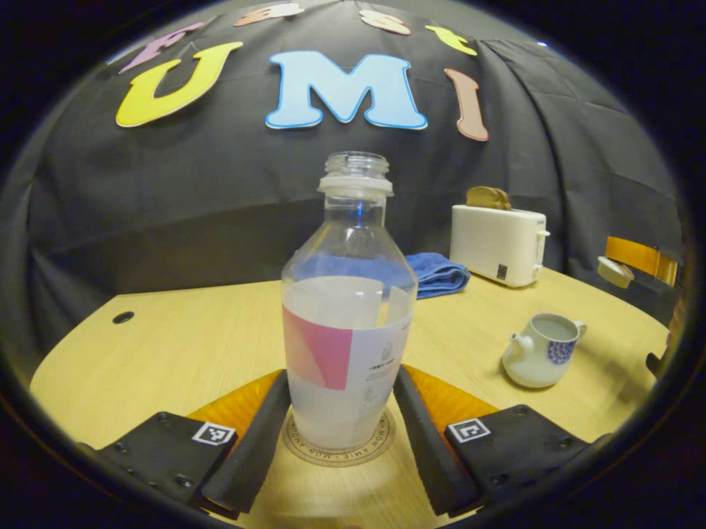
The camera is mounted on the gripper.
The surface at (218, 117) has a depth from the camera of 34 cm.
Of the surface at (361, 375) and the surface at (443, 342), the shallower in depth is the surface at (361, 375).
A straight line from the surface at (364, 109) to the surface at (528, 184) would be 59 cm long.
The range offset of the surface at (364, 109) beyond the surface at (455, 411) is 33 cm.
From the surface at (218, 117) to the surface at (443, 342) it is 62 cm.
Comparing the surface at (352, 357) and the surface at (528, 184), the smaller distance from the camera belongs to the surface at (352, 357).
